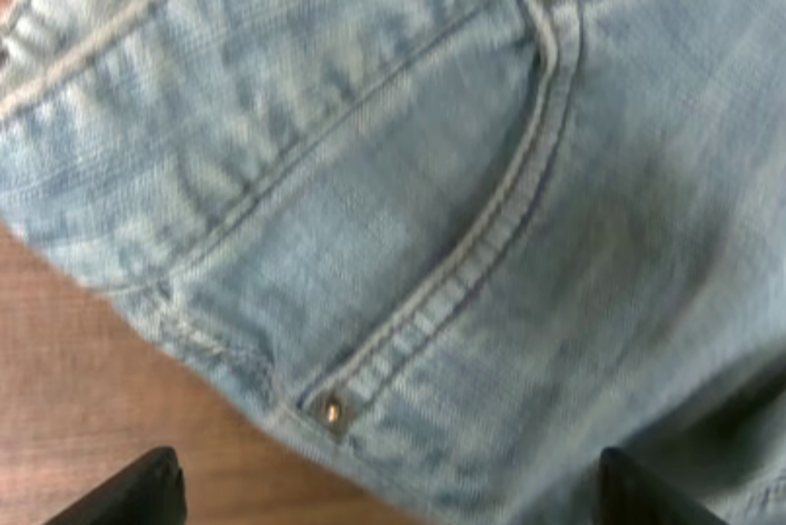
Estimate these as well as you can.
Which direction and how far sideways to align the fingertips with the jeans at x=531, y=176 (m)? right by 0.035 m
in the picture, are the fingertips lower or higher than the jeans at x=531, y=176 lower
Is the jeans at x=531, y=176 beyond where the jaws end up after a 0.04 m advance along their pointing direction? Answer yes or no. yes
